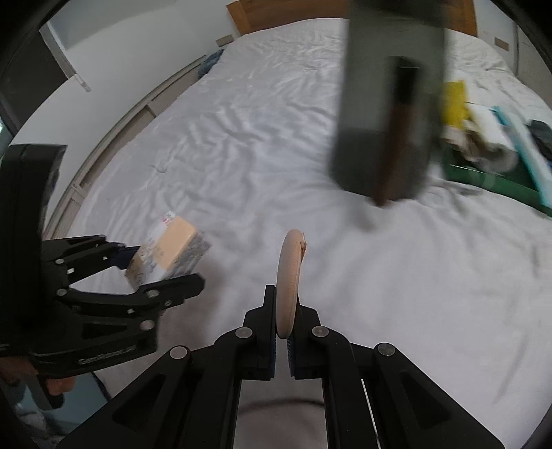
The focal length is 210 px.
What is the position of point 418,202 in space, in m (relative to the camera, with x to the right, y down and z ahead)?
(0.151, -0.036, 0.193)

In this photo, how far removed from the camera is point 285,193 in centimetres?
25.3

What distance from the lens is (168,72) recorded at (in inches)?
42.92

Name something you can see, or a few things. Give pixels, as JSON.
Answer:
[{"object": "bed", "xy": [242, 145]}]

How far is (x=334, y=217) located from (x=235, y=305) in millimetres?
137

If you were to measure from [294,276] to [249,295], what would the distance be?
0.458ft

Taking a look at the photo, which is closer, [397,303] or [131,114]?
[397,303]

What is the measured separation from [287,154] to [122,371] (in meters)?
0.389

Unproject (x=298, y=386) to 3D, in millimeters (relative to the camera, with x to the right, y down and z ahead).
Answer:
(17, 131, 151)

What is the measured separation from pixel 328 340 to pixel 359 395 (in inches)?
1.09

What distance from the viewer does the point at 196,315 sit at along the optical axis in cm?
21.6

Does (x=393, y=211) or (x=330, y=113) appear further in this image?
(x=330, y=113)

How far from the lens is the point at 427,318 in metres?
0.140

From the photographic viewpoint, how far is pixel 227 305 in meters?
0.211

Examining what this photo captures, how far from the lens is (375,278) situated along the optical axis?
0.173 metres

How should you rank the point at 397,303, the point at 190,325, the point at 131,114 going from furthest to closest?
the point at 131,114, the point at 190,325, the point at 397,303

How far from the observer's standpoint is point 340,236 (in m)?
0.206

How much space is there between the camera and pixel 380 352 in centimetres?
6.2
